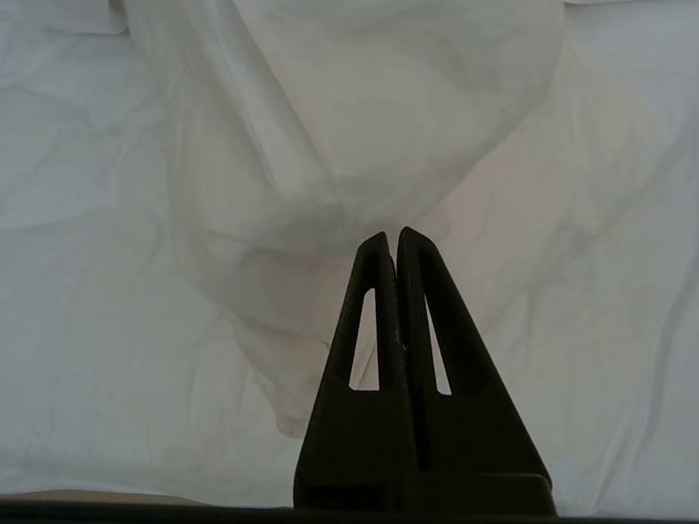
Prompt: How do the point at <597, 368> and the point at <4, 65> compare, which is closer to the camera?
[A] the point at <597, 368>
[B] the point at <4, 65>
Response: A

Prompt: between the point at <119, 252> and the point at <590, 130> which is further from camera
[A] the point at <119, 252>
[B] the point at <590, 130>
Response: A

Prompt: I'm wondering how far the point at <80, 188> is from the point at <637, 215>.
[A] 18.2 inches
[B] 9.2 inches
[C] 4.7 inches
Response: A

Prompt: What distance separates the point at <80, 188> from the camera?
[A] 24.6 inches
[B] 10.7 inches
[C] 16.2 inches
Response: C

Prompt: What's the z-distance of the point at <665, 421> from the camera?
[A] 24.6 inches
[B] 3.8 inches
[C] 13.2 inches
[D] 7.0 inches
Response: C

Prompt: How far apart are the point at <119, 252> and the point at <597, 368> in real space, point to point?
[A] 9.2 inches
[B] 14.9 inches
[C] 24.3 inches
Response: B

